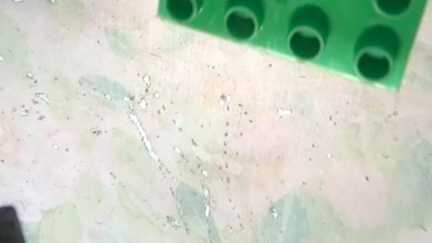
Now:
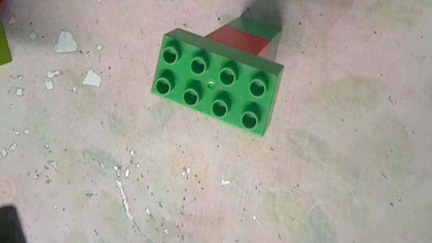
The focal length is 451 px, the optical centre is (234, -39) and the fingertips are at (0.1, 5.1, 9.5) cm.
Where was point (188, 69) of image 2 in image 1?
out of view
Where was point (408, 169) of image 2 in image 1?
out of view
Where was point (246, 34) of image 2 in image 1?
out of view
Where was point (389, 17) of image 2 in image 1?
out of view
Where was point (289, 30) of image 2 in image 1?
out of view
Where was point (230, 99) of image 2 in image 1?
[328, 21]
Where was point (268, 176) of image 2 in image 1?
[349, 103]
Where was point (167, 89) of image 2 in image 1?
[191, 9]
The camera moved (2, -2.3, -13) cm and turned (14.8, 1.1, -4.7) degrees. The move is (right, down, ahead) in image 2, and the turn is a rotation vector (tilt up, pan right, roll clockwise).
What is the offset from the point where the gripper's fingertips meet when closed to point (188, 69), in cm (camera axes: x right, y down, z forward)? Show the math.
Same point in image 1: out of view, so can't triangulate
Estimated depth ≈ 23.2 cm
Right of the camera ≈ -2.4 cm
Down from the camera ≈ 5.2 cm
Offset = (right, down, depth) - fingertips = (-2.4, 5.2, 23.2) - (0.1, 5.1, 9.5) = (-2.5, 0.1, 13.7) cm
Is that point where the fingertips would close? no
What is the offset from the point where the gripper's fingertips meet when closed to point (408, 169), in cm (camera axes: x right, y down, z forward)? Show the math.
Same point in image 1: out of view, so can't triangulate
Estimated depth ≈ 30.0 cm
Right of the camera ≈ 11.5 cm
Down from the camera ≈ 12.8 cm
Offset = (right, down, depth) - fingertips = (11.5, 12.8, 30.0) - (0.1, 5.1, 9.5) = (11.4, 7.7, 20.5) cm
Is that point where the fingertips would close? no
